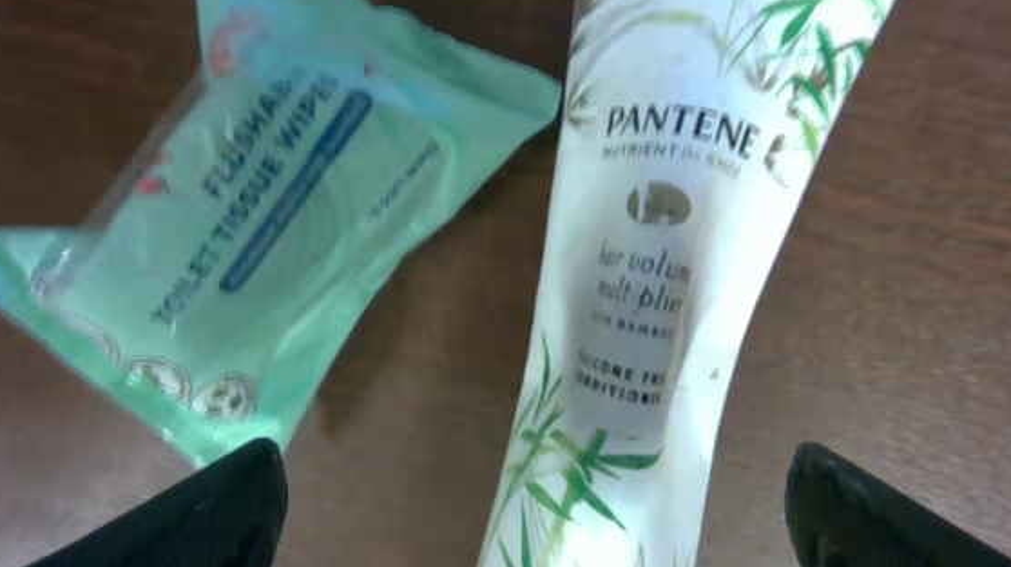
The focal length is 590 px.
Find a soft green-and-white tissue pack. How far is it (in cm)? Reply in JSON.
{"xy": [346, 120], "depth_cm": 11.7}
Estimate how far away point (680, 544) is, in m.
0.12
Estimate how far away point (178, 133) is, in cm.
11.1
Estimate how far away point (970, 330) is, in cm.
14.4
